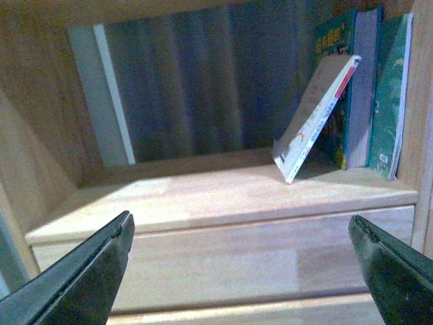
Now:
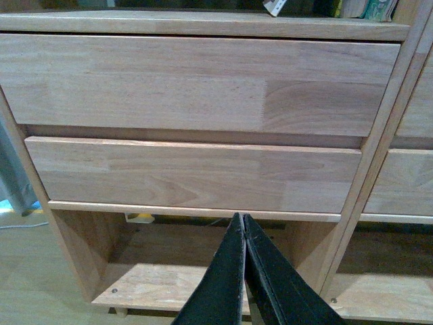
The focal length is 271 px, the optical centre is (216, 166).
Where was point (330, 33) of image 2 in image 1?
[347, 206]
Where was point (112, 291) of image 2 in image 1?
out of view
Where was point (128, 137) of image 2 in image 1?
[169, 310]
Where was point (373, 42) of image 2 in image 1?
[387, 205]
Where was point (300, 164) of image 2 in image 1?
[344, 314]
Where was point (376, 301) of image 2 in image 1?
out of view
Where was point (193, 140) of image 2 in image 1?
[232, 305]
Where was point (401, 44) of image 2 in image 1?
[415, 205]
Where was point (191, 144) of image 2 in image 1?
[231, 310]
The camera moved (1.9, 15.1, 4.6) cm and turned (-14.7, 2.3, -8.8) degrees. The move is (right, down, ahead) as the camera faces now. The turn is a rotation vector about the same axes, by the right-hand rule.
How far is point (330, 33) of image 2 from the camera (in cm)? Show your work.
In image 1: (347, 206)
Lens distortion: small
Without the rotation = (347, 206) rotated by (14.7, -2.3, 8.8) degrees = (330, 154)
Parallax in y = 154 - 33 = 121 px
Pixels from centre = 154 - 166 = -12 px
Depth = (focal length · move down - pixels from centre · move ahead) / parallax = (271 · 15.1 - (-12) · 4.6) / 121 = (4092.1 - (-55.2)) / 121 = 4147.3 / 121 = 34.3 cm
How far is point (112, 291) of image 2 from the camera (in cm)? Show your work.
In image 1: out of view, so can't triangulate
Depth by eye ≈ 72.7 cm
